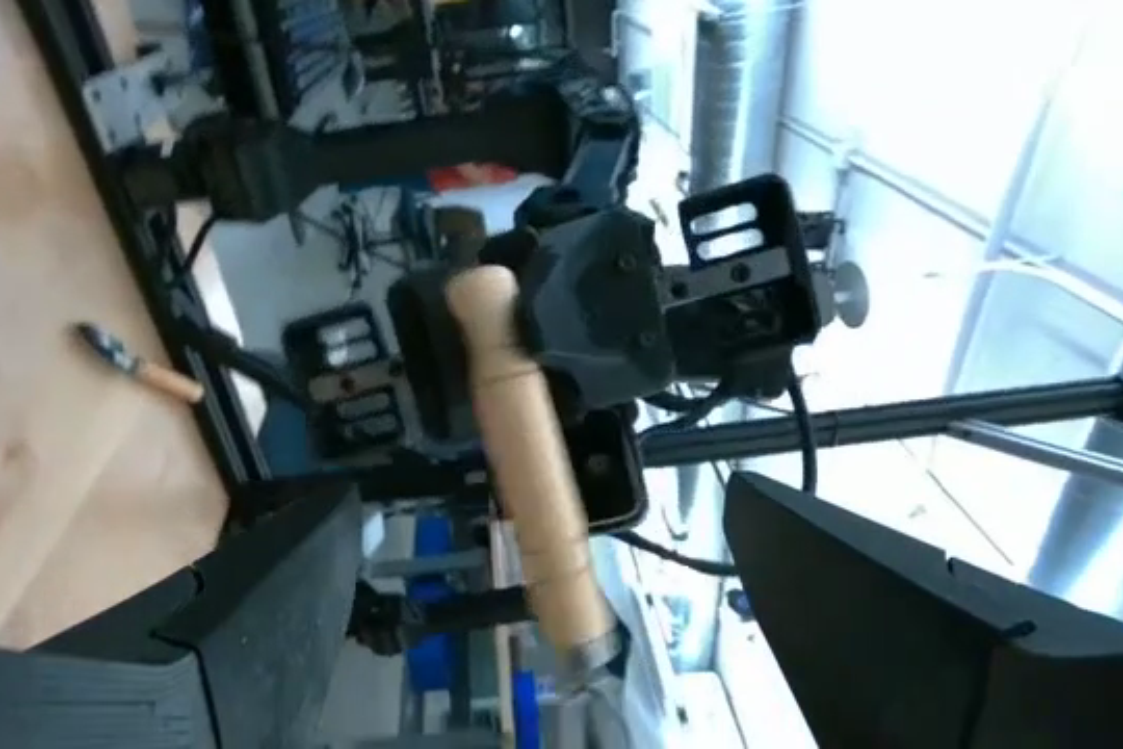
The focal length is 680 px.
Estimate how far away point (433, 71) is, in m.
3.351
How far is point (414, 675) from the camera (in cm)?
362.2
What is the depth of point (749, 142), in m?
4.288
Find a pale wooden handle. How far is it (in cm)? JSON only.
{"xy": [510, 396], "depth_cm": 19.1}
